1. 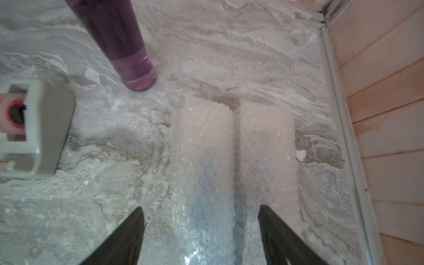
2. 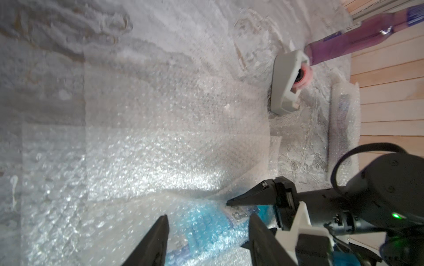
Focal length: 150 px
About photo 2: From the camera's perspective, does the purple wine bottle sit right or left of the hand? Right
